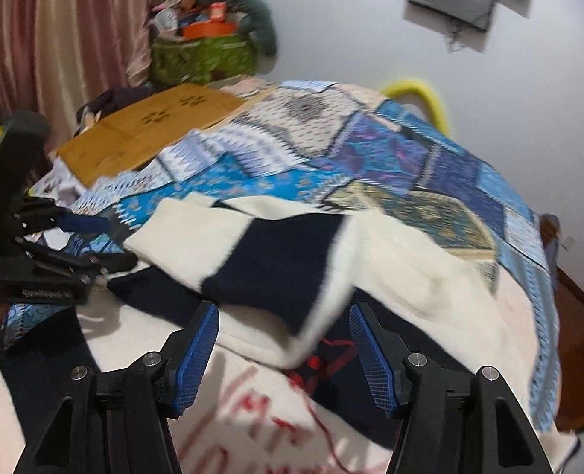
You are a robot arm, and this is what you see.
Point [267, 220] is at a depth of twenty-five centimetres.
The distance from point [135, 53] to point [245, 170] is one hundred fifty-two centimetres.
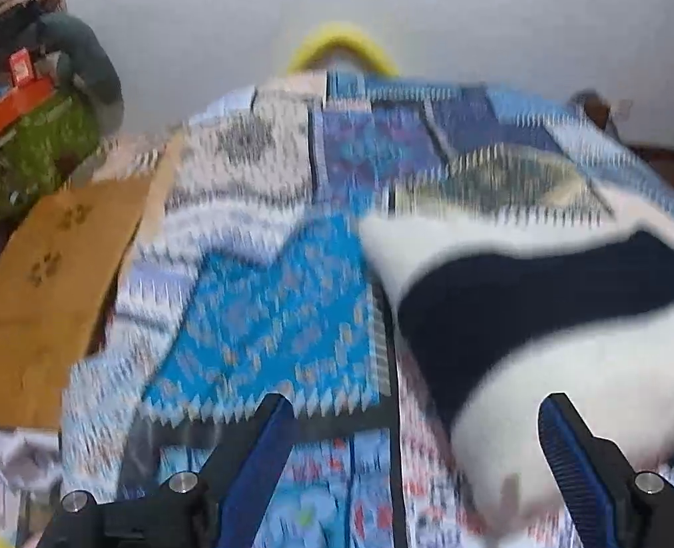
Point [184, 377] is at a depth of thirty-three centimetres.
The distance from point [119, 9] to point [473, 239] is one hundred fifty-seven centimetres.
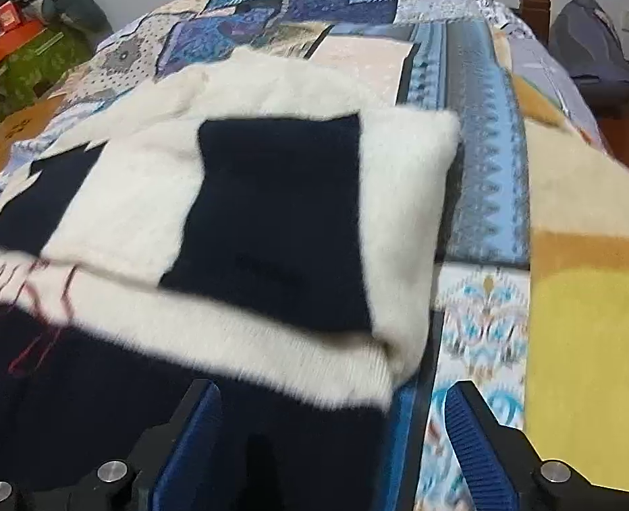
Point [627, 41] is at a depth of one hundred fifteen centimetres.
The distance from point [609, 129] to point [8, 333] is one hundred forty-nine centimetres.
